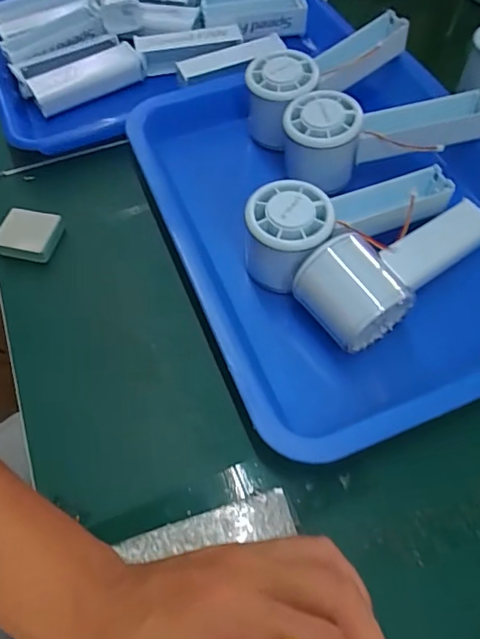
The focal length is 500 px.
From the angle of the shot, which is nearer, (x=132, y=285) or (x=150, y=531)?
(x=150, y=531)

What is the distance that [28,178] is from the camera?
42.7 centimetres

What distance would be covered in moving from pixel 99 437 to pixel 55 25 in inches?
16.40

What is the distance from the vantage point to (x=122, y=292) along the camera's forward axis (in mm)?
357

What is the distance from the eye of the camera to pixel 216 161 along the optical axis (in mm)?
453

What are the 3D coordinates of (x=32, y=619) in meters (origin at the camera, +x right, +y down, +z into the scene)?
(-0.093, 0.135, 0.223)

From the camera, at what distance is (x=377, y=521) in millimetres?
285

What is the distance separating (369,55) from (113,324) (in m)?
0.306

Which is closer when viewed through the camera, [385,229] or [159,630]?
[159,630]

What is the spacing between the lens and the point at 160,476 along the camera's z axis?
0.295m

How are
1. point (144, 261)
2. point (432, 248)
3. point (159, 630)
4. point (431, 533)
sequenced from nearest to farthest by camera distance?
1. point (159, 630)
2. point (431, 533)
3. point (432, 248)
4. point (144, 261)

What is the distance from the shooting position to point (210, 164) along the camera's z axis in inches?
17.82

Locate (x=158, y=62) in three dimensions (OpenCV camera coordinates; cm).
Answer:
(-7.8, -24.6, 47.5)

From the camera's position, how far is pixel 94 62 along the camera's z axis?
45.5cm

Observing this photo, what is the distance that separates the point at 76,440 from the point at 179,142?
268 mm

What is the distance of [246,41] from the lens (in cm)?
48.4

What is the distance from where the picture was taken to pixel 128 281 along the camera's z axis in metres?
0.363

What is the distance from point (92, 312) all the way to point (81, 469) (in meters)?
0.110

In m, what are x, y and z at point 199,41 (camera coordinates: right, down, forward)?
(-0.038, -0.266, 0.474)

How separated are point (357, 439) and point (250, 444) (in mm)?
66

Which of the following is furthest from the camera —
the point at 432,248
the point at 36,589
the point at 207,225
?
the point at 207,225

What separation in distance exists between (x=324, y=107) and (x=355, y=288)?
6.05 inches

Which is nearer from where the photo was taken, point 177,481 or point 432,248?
point 177,481
